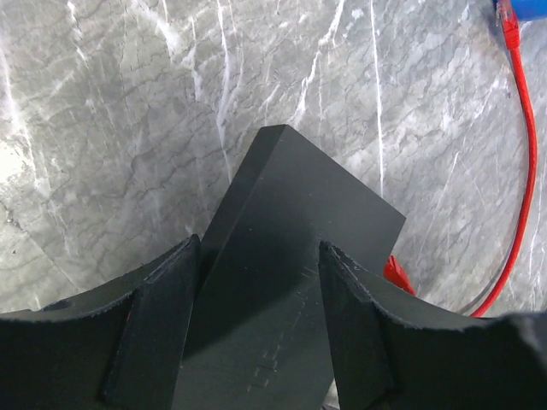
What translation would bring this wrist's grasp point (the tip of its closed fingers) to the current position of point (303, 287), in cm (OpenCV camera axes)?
(2.1, 2.1, 1.4)

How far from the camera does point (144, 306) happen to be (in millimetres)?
87

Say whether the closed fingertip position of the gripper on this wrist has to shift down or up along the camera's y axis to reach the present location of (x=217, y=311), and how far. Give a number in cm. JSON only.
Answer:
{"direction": "down", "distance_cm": 2.7}

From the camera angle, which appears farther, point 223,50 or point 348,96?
point 348,96

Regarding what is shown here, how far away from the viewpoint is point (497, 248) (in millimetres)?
308

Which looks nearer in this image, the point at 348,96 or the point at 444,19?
the point at 348,96

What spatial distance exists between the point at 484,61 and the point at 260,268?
24.6cm

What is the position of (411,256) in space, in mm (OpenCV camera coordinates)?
(102, 36, 245)

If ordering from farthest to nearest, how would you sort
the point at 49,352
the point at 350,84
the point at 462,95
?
the point at 462,95 → the point at 350,84 → the point at 49,352

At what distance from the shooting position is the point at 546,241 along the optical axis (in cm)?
35.8

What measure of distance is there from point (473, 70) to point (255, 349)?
0.26 metres

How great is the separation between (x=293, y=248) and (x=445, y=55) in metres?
0.19

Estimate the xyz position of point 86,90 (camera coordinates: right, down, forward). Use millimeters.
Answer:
(-73, -46, 130)

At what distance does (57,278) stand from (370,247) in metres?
0.15

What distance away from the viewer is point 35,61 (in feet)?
0.40

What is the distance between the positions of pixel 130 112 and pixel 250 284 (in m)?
0.09

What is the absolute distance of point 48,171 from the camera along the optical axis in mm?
128

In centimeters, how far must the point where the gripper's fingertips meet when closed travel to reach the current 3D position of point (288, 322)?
4.2

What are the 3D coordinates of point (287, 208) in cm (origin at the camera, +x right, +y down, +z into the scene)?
(0.7, 0.1, 15.3)

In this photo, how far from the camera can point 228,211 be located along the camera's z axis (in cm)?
15.1

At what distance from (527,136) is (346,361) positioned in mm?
321

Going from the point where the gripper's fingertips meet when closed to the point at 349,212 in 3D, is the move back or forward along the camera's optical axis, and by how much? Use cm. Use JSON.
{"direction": "forward", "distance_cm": 2.3}

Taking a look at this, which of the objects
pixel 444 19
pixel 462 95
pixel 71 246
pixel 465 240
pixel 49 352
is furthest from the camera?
pixel 465 240

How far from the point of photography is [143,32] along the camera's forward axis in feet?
0.45

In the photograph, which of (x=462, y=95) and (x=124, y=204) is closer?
(x=124, y=204)

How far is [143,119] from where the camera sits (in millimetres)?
142

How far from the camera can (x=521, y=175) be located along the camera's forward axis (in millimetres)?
312
